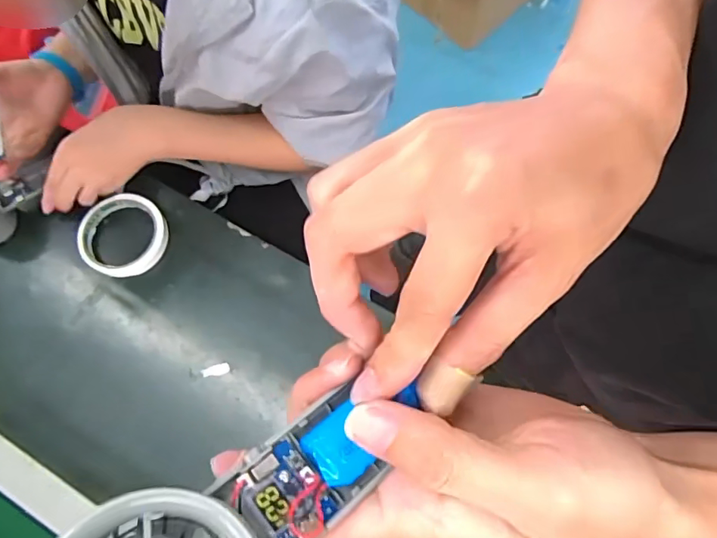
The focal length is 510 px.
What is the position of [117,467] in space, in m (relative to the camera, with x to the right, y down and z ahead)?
(-0.231, 0.191, 0.489)

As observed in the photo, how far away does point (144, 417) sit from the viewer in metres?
0.51

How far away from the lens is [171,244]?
0.56 meters

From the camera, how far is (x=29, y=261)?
55.4 centimetres

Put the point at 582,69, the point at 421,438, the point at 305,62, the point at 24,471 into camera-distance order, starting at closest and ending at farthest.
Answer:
1. the point at 421,438
2. the point at 582,69
3. the point at 305,62
4. the point at 24,471

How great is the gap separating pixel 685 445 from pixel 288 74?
393 millimetres

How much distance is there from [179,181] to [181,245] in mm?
168

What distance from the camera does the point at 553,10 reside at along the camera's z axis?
5.146 ft

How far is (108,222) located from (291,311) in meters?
0.24

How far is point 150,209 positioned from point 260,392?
23.5 centimetres

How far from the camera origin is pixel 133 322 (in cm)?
53.8

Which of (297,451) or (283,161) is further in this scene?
(283,161)

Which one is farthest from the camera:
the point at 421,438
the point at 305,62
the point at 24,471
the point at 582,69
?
the point at 24,471

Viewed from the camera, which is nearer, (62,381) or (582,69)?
(582,69)

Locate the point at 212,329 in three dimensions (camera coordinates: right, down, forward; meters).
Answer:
(-0.153, 0.064, 0.535)

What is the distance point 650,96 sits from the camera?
183 mm

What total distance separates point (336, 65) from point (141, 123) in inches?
8.48

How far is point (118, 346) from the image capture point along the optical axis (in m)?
0.53

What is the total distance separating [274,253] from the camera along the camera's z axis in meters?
0.56

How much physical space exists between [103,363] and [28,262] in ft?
0.48

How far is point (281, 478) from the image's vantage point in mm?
165

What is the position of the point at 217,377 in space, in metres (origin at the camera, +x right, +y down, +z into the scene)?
(-0.144, 0.111, 0.519)

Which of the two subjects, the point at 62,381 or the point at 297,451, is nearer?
the point at 297,451
